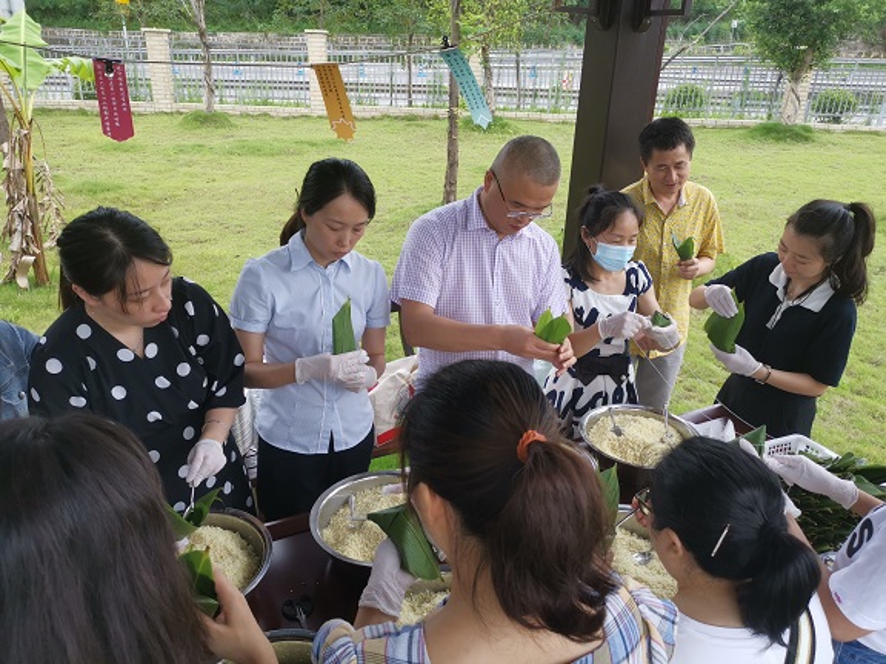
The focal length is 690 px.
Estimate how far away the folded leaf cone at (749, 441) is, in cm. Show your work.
Opposite edges: (735, 439), (766, 439)
Actual size ≈ 6.4 cm
Apparent size = 766 - 735 = 31 px
Depth = focal length × actual size / apparent size = 690 × 6.4 / 31 = 142.5 cm
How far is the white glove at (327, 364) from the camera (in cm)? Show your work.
Opposite edges: (295, 370), (367, 362)
Actual size ≈ 17.2 cm
Apparent size = √((367 - 295)² + (370 - 362)²) = 72 px
Depth = focal length × actual size / apparent size = 690 × 17.2 / 72 = 164.8 cm
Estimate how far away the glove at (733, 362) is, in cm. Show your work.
Opposite edges: (711, 343), (747, 376)
Actual size ≈ 14.1 cm
Apparent size = √((747 - 711)² + (376 - 343)²) = 49 px
Depth = focal length × actual size / apparent size = 690 × 14.1 / 49 = 198.6 cm
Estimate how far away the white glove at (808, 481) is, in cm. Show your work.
Opposite edges: (764, 457), (858, 498)
Actual size ≈ 20.6 cm
Apparent size = √((858 - 764)² + (498 - 457)²) = 103 px
Depth = focal length × actual size / apparent size = 690 × 20.6 / 103 = 138.0 cm
